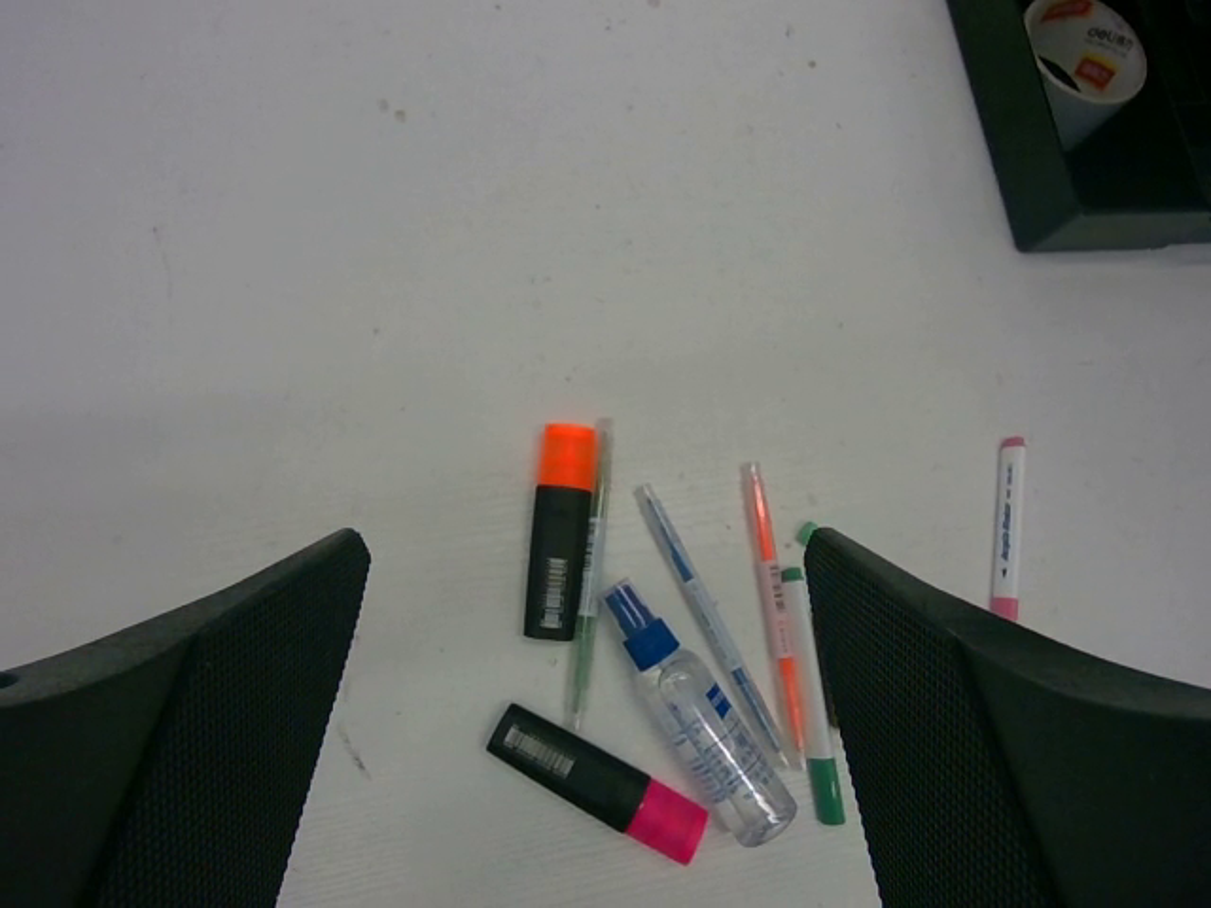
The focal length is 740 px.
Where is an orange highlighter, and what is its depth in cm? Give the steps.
Position in the image: (780, 625)
Endpoints: (750, 463), (803, 757)
Span in pixels = sqrt((803 - 750)^2 + (757 - 463)^2) = 299 px
Actual span ≈ 14.7 cm
Depth = focal length * actual span / span in pixels = 740 * 14.7 / 299 = 36.4 cm
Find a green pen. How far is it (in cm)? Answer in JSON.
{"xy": [587, 619], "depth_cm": 35.1}
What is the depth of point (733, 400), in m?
0.396
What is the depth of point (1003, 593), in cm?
39.0
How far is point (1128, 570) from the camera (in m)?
0.407
